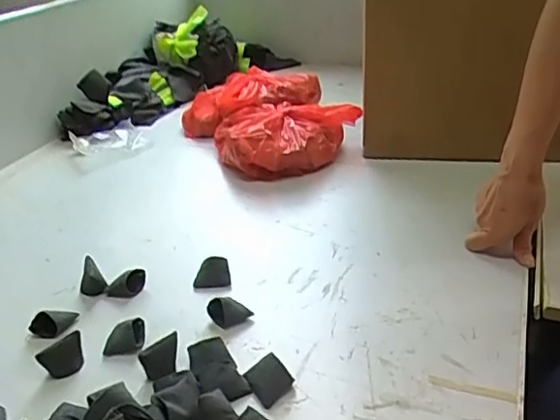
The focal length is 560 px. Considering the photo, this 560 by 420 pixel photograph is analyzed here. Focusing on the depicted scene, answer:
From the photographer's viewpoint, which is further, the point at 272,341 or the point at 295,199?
the point at 295,199

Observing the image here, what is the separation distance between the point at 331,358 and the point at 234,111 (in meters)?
0.578

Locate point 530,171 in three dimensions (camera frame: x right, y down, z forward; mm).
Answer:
(281, -43, 631)

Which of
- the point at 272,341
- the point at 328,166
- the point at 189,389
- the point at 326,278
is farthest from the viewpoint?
the point at 328,166

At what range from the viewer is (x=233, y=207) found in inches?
32.85

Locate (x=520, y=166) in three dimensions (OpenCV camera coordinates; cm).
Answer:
(27.0, -4.8, 63.0)

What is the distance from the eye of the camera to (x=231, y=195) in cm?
86.7

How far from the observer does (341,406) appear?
0.501m

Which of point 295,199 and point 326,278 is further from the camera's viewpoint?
point 295,199

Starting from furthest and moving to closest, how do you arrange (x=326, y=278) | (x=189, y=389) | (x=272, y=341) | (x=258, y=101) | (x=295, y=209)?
(x=258, y=101)
(x=295, y=209)
(x=326, y=278)
(x=272, y=341)
(x=189, y=389)

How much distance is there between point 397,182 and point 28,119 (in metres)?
0.706

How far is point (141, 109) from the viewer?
1.135 m

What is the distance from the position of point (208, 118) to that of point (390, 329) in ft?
2.022

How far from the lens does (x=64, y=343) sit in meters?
0.553

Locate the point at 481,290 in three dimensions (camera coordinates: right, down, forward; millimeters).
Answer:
(225, 91, 630)

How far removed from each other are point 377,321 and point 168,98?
2.587ft

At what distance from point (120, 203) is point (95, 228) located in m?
0.077

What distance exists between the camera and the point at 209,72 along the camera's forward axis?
1.259 meters

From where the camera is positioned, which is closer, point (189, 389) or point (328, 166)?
point (189, 389)

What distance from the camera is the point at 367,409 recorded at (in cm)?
49.9

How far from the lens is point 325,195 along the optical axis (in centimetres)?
82.7

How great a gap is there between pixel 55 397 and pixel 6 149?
69.0cm

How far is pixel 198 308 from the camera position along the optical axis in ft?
2.060
